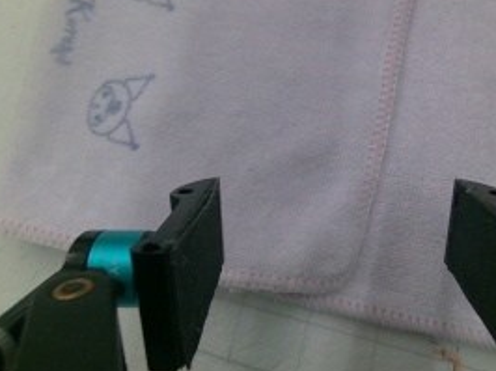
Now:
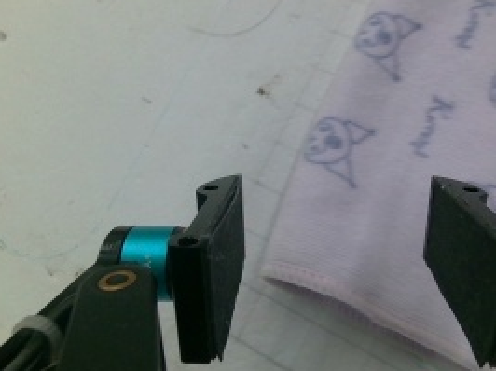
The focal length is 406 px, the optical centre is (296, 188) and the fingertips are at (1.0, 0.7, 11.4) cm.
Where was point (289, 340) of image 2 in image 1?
[270, 340]
